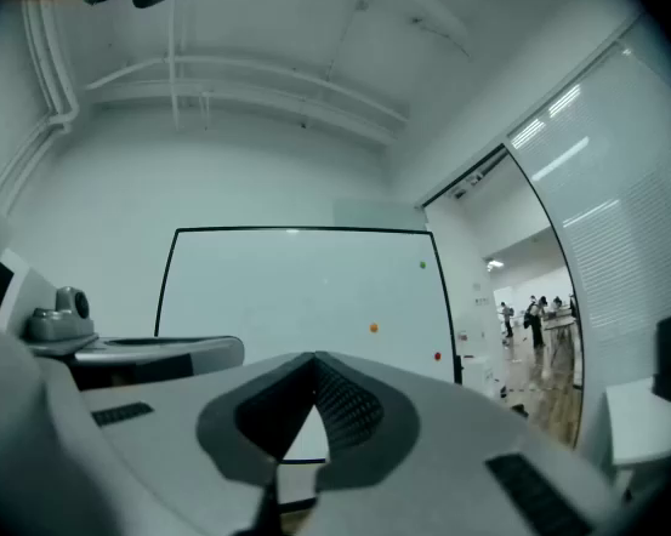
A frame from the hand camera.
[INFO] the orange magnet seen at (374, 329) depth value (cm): 65
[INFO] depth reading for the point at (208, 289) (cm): 57
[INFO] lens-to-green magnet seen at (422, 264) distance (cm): 77
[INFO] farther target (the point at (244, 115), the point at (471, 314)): point at (471, 314)
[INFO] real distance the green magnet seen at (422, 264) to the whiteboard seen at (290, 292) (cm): 57
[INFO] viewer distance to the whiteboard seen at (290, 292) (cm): 63
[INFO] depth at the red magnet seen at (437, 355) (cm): 66
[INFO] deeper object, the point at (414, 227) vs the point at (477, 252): point at (477, 252)
